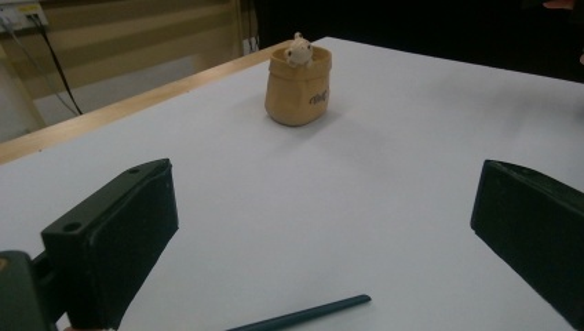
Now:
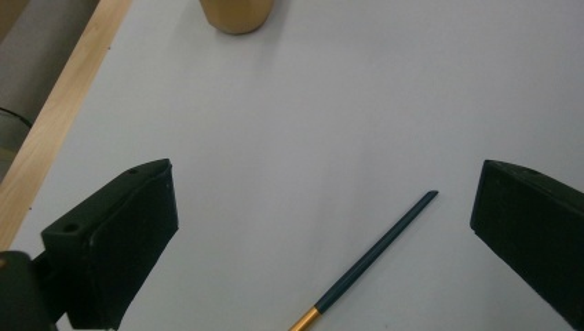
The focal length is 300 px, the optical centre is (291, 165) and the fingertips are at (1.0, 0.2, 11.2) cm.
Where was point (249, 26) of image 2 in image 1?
[292, 121]
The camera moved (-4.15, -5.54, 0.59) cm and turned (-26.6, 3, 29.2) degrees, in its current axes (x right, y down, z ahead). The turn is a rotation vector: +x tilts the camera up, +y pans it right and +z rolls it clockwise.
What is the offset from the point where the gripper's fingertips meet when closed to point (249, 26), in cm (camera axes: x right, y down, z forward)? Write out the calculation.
In image 1: (292, 121)
Lens distortion: small
Without the rotation = (292, 121) rotated by (26.6, -3, -29.2) degrees = (209, -27)
Shift in y = -27 − 26 = -53 px
Pixels from centre = -27 − 165 = -192 px
Depth = (focal length × move down − pixels from centre × move ahead) / shift = (300 × (-5.54) − (-192) × 0.59) / (-53) = (-1662 − (-113.28)) / (-53) = -1548.72 / (-53) = 29.2 cm
Right of the camera = (x − centre x) × depth / focal length = (249 − 291) × 29.2 / 300 = -4.1 cm
Down from the camera = (y − centre y) × depth / focal length = (26 − 165) × 29.2 / 300 = -13.5 cm
Offset = (right, down, depth) − fingertips = (-4.1, -13.5, 29.2) − (1.0, 0.2, 11.2) = (-5.1, -13.7, 18.0) cm
Would the fingertips close on that exact spot? no
